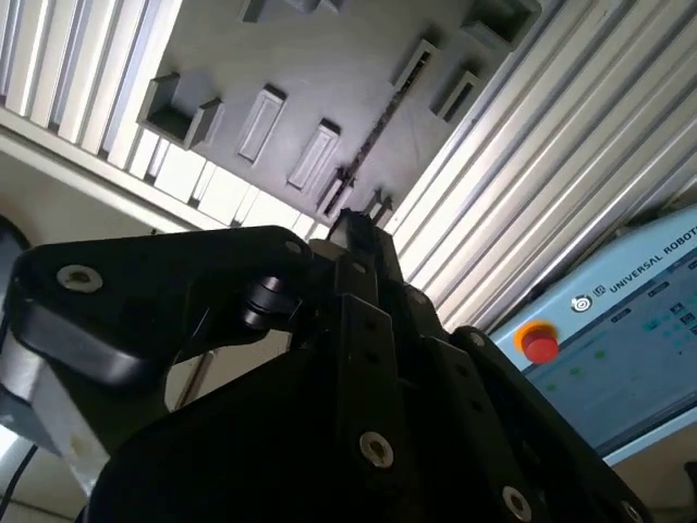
Query: Is a red button visible?
Result: Yes.
Query: How far is it from the spot at pixel x=503, y=202 over to the tray located at x=306, y=65? A rough figure will do.
Result: Approximately 190 millimetres.
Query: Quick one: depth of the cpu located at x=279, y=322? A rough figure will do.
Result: Can't see any cpu.
